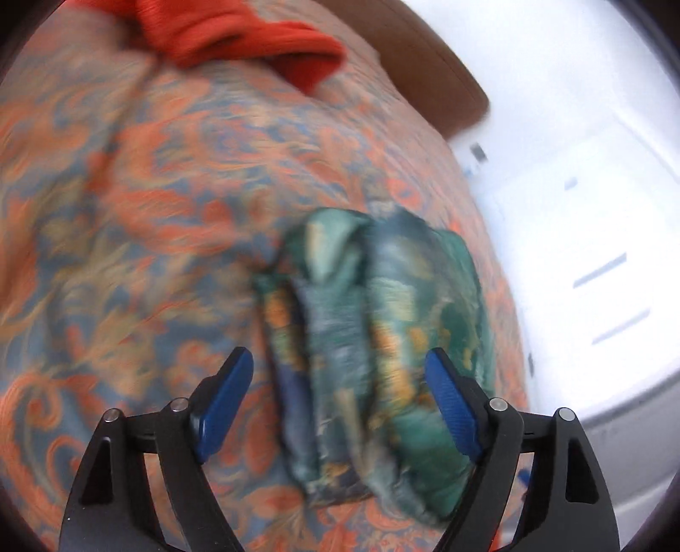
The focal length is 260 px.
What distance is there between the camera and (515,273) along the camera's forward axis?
1.587m

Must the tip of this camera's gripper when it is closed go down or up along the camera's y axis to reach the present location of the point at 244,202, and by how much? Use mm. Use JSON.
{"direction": "up", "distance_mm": 113}

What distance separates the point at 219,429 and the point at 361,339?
0.411 feet

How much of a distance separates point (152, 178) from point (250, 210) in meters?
0.104

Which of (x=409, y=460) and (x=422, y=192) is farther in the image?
(x=422, y=192)

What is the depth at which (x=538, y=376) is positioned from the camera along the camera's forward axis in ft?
4.009

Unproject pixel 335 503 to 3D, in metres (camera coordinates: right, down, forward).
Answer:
(-0.001, 0.187, 0.163)

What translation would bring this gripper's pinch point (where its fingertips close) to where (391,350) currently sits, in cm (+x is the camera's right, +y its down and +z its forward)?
(3.7, 1.2, 4.1)

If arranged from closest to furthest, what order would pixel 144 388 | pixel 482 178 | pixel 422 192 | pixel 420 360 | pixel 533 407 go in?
pixel 144 388, pixel 420 360, pixel 422 192, pixel 533 407, pixel 482 178

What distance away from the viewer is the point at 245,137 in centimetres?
26.7

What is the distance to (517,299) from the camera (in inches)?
59.92

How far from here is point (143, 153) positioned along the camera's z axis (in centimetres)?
17.6

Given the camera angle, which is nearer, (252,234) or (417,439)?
(417,439)

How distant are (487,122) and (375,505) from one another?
7.349ft

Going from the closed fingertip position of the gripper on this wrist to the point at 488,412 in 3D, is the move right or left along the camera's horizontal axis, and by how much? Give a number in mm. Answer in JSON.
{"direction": "right", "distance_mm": 47}

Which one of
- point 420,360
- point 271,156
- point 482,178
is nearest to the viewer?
point 420,360

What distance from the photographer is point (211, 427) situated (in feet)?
0.202

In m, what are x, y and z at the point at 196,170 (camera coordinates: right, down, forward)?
(-0.138, -0.109, 0.215)

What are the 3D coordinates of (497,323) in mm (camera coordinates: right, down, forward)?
(482, 127, 679)

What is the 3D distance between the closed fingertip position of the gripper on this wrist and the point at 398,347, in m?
0.060

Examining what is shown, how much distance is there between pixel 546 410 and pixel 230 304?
183.2 cm

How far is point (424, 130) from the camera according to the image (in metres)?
1.167

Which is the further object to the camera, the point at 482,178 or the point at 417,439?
the point at 482,178

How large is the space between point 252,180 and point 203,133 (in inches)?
3.33

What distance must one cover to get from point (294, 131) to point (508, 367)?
0.809 meters

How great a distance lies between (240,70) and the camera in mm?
317

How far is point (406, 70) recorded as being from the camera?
4.060 feet
